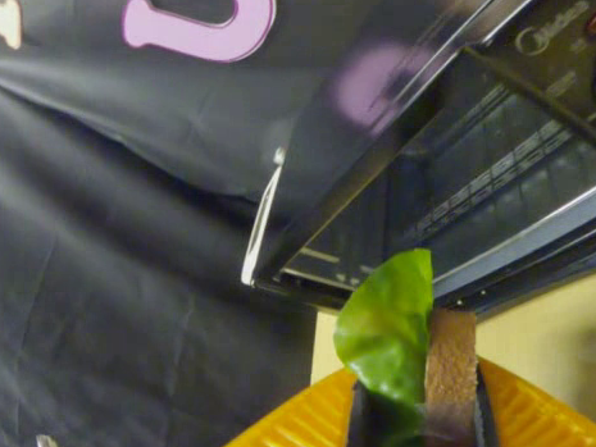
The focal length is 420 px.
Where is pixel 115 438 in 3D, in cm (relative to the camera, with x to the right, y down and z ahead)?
(-45.8, 54.3, 76.4)

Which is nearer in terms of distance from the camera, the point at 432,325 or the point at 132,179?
the point at 432,325

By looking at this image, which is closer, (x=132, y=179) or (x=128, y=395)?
(x=128, y=395)

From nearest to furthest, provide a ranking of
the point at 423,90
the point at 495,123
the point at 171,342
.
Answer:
the point at 423,90 → the point at 495,123 → the point at 171,342

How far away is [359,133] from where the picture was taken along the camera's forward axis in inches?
8.03

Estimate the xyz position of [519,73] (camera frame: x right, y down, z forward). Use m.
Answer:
(0.079, -0.065, 0.131)

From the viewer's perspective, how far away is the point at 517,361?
0.899 ft

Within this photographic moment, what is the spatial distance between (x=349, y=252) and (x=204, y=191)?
0.724m

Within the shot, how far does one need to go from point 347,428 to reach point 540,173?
268 mm

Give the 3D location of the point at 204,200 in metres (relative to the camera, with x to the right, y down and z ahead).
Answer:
(-0.227, -0.059, 0.995)

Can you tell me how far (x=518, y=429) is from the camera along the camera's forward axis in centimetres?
8.3

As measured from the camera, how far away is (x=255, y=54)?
0.724m

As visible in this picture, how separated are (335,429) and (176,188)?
3.098 ft

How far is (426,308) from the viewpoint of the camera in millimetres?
126

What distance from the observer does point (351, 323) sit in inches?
5.00

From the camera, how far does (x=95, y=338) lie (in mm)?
831

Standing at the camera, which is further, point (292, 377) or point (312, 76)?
point (292, 377)

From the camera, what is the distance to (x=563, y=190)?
248mm

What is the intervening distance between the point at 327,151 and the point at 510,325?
211 millimetres

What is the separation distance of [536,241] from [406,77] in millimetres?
174

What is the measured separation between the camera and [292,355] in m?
0.925

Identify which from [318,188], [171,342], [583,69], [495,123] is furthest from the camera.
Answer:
[171,342]

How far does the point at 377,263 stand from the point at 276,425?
0.880 ft
